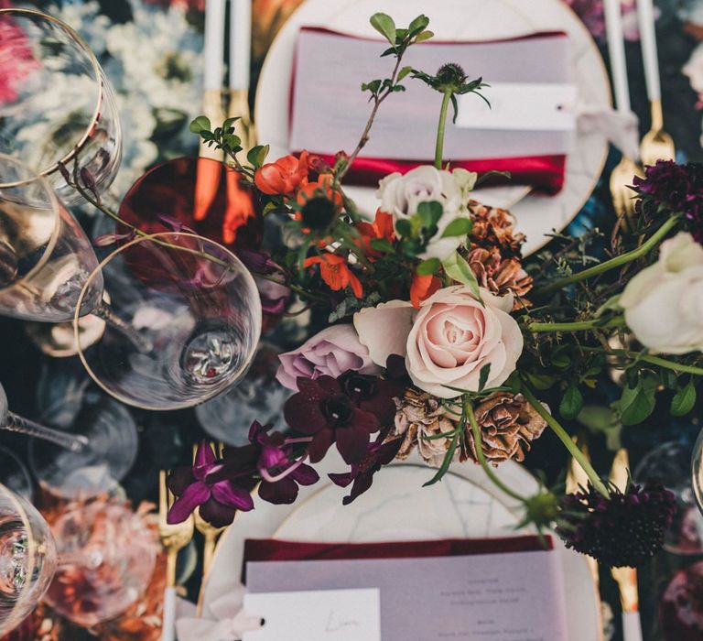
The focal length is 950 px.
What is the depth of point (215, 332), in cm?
45.3
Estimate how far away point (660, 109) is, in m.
0.514
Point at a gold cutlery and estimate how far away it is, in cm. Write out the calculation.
Position in the image: (656, 139)
Edge pixels: (654, 164), (657, 100)
Span in the image = sqrt((657 - 654)^2 + (164 - 100)^2) = 64 px
Physical span ≈ 3.4 cm
Depth = focal length * physical span / span in the image = 950 * 3.4 / 64 = 50.5 cm
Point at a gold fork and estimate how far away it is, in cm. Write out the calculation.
Position in the image: (173, 548)
Edge pixels: (162, 470), (171, 640)
Span in the image = sqrt((171 - 162)^2 + (640 - 470)^2) = 170 px
Physical span ≈ 8.5 cm
Depth = focal length * physical span / span in the image = 950 * 8.5 / 170 = 47.5 cm
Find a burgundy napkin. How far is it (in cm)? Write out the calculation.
Position in the image: (387, 549)
Edge pixels: (244, 552), (552, 544)
Span in the image = sqrt((552 - 244)^2 + (552 - 544)^2) = 308 px
Physical span ≈ 14.7 cm
Depth = focal length * physical span / span in the image = 950 * 14.7 / 308 = 45.3 cm
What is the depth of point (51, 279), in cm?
42.0
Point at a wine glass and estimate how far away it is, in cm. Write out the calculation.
Position in the image: (174, 321)
Edge pixels: (137, 406), (209, 241)
Span in the image = sqrt((209 - 137)^2 + (406 - 241)^2) = 180 px
Physical span ≈ 8.1 cm
Depth = focal length * physical span / span in the image = 950 * 8.1 / 180 = 42.8 cm
